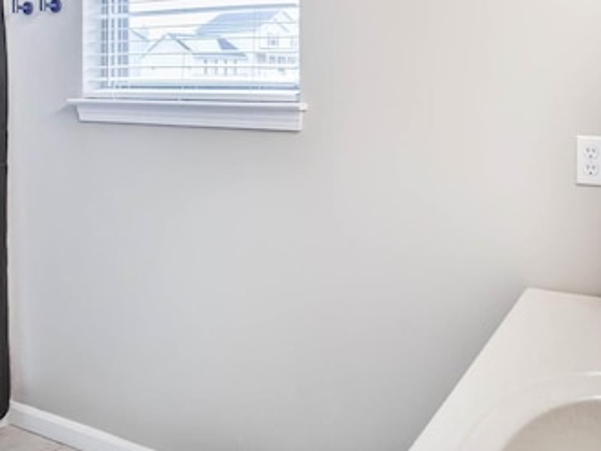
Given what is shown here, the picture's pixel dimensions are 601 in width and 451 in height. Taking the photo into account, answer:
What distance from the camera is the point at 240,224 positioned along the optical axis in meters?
2.19

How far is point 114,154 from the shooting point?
2422 millimetres

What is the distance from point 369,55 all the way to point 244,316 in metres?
0.94

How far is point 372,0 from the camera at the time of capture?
184 cm

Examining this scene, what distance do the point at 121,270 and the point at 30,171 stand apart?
1.92 ft

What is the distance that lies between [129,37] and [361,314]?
4.25 feet

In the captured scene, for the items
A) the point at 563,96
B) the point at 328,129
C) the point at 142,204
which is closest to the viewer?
the point at 563,96

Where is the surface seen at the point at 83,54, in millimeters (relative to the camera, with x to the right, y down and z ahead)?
(-800, -633, 2426)

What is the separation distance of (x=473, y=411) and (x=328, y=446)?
3.66 feet

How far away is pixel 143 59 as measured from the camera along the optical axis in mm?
2346

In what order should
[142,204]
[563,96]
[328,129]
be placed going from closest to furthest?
[563,96] < [328,129] < [142,204]

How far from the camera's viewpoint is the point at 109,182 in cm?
246

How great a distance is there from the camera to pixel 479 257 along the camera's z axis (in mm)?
1798

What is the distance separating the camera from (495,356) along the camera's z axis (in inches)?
51.6

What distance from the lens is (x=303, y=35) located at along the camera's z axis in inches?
77.8

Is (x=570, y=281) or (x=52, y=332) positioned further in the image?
(x=52, y=332)

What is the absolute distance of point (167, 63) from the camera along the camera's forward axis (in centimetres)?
228

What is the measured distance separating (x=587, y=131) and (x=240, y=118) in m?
1.03

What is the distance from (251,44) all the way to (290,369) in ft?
3.43

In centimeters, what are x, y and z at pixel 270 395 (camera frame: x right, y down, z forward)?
(-10, 54, 222)

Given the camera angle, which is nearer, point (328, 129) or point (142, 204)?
point (328, 129)

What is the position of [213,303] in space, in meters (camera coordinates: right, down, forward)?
(-0.29, 0.26, 2.29)

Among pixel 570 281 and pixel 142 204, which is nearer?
pixel 570 281
